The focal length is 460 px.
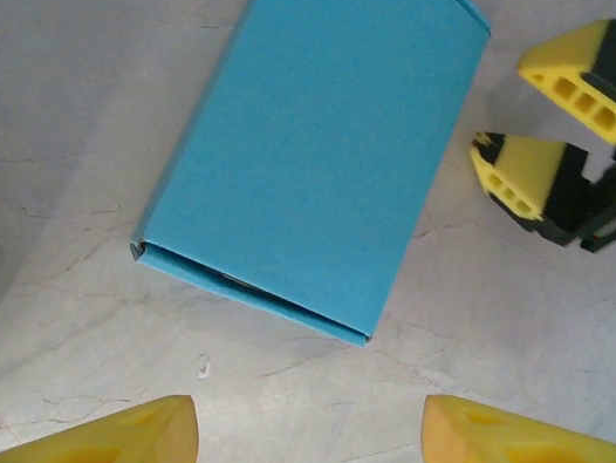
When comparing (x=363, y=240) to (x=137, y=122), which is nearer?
(x=137, y=122)

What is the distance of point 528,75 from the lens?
0.23m

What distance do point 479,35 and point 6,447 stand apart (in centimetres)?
31.5

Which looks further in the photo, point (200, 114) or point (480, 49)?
point (480, 49)

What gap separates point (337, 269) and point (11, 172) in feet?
0.48

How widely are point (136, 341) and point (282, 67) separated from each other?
0.469 ft

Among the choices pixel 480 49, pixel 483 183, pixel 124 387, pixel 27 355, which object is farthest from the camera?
pixel 483 183

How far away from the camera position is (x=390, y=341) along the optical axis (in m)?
0.29

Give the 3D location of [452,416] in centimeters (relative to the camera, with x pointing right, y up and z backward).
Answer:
(2.5, -3.2, -7.7)

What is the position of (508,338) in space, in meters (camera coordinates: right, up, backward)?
(0.155, -0.082, -0.352)

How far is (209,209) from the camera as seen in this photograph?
0.19m

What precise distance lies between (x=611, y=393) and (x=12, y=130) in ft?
1.73

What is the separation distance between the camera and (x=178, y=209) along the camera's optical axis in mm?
188

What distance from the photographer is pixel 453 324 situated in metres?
0.32

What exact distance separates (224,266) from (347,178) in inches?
2.94

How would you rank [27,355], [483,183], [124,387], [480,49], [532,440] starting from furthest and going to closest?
[483,183]
[480,49]
[124,387]
[27,355]
[532,440]

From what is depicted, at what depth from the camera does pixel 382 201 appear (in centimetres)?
23.9

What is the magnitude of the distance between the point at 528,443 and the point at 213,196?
153 millimetres

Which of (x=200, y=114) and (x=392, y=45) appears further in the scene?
(x=392, y=45)

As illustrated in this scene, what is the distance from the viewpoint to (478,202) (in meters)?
0.32

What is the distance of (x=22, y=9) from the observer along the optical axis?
18.3 centimetres

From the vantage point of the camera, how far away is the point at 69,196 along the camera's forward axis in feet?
0.64

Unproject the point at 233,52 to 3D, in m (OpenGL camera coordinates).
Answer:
(-0.032, 0.077, -0.199)
